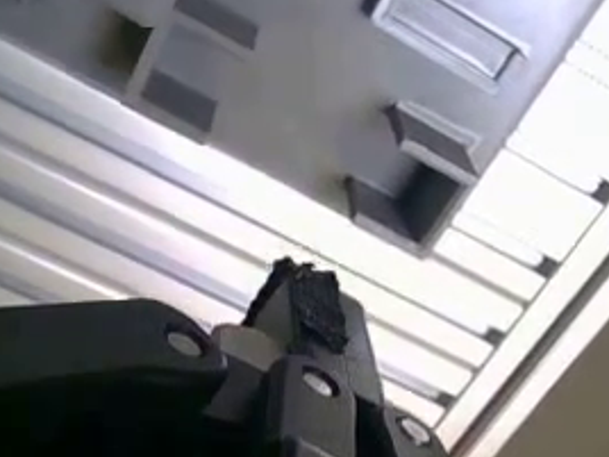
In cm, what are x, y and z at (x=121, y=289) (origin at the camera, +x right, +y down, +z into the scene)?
(-8.1, 2.7, 39.5)

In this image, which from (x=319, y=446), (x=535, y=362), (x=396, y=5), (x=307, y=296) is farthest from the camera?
(x=535, y=362)

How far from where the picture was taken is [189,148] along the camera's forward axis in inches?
14.53

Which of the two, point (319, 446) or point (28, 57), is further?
point (28, 57)

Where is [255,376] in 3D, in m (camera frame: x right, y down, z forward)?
(-0.007, 0.020, 0.121)

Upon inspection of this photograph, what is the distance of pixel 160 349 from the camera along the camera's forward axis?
0.337 ft

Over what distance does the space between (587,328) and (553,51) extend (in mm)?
128

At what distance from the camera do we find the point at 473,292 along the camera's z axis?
399 millimetres

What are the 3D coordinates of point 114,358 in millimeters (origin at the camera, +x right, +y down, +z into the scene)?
(-21, 14, 96)

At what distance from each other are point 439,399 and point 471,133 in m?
0.133

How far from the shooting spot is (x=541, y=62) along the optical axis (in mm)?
349

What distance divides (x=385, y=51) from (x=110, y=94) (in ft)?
0.351

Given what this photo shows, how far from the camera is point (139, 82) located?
0.315 meters

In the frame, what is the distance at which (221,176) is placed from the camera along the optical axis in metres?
0.374

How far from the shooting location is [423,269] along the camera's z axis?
15.50 inches

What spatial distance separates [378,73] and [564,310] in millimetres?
143

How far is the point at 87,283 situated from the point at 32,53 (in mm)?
100

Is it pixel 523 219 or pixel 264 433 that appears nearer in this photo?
pixel 264 433

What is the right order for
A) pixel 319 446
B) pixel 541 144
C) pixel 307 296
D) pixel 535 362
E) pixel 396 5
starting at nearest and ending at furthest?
pixel 319 446 → pixel 307 296 → pixel 396 5 → pixel 541 144 → pixel 535 362

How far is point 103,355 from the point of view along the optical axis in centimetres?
9.5

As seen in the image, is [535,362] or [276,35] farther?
[535,362]

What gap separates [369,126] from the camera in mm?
360

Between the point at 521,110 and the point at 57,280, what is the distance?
20.6cm
